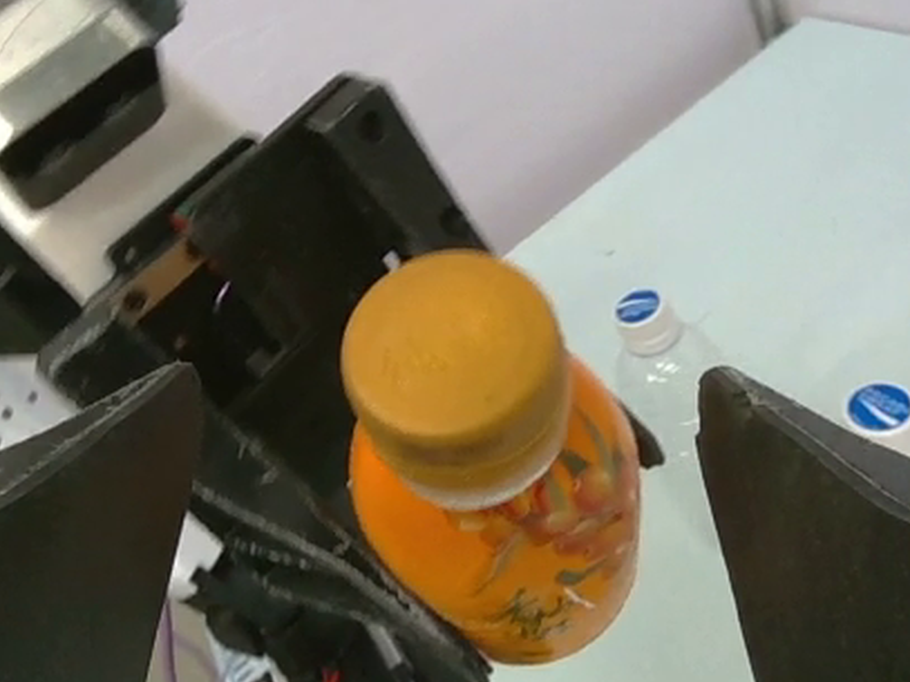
<question>To keep the bottle at <495, 472> from colliding with the cap at <649, 327>, which sideways direction in the image should it not be moved, left or right? Format: JSON</question>
<answer>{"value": "right"}</answer>
<question>Would nudging the cap at <649, 327> rightward in the camera's view give it more room from the bottle at <495, 472>? Format: JSON</question>
<answer>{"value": "yes"}</answer>
<question>If you set aside whichever of the bottle at <495, 472> and the cap at <649, 327> is farther from the camera, is the cap at <649, 327> what remains? Format: JSON</question>
<answer>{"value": "no"}</answer>
<question>Of the statements the bottle at <495, 472> is nearer or the cap at <649, 327> is nearer, regarding closeness to the lens, which one holds? Format: JSON</question>
<answer>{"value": "the bottle is nearer"}</answer>
